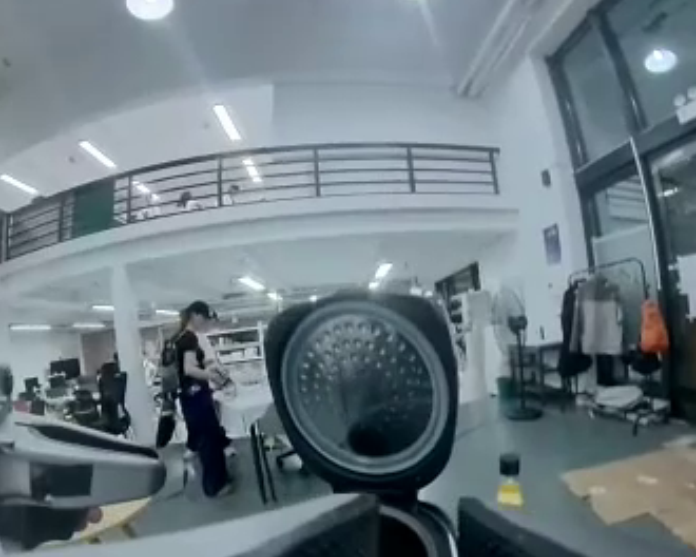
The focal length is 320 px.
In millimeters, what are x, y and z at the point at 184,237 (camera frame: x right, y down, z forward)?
(-1943, -527, 3803)

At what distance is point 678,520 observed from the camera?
2.373 feet

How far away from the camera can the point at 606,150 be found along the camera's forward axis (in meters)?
2.760

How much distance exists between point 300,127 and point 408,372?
462.3 cm

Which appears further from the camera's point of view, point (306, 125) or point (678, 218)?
point (306, 125)

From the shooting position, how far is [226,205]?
3895mm

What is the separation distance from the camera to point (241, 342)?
540.0 cm

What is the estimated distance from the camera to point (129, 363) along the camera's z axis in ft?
12.308

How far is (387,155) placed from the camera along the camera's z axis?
432.4cm

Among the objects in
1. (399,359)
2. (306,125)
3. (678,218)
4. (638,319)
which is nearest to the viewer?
(399,359)

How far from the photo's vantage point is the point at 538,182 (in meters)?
3.474

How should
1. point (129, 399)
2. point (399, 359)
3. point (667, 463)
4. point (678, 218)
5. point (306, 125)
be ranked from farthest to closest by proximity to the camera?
point (306, 125)
point (129, 399)
point (678, 218)
point (667, 463)
point (399, 359)

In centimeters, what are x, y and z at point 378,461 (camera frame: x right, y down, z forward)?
(3.3, 23.7, 37.2)

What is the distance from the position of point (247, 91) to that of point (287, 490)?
496.2 centimetres

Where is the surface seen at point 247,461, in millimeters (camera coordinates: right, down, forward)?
(-1047, 1710, 2794)

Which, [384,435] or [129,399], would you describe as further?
[129,399]

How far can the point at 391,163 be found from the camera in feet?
14.190

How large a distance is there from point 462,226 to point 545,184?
115.9 cm

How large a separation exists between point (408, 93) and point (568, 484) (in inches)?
202.66

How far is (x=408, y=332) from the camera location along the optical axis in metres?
0.348

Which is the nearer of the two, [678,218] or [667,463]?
[667,463]

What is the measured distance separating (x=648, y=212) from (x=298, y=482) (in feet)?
12.723

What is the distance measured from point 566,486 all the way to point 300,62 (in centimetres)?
547.8
